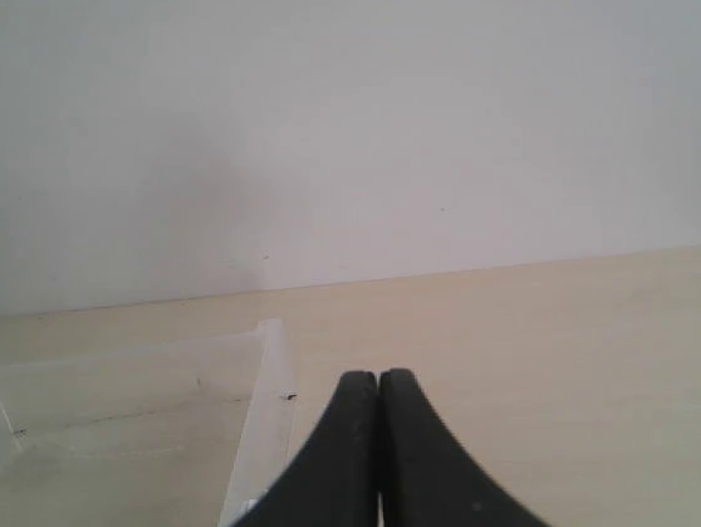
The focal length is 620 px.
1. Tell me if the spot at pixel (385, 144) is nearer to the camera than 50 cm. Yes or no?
no
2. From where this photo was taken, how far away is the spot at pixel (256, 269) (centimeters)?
I'd say 71.7 cm.
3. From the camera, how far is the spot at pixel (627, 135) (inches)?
24.9 in or so.
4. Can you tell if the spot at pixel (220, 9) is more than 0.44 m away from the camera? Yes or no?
yes
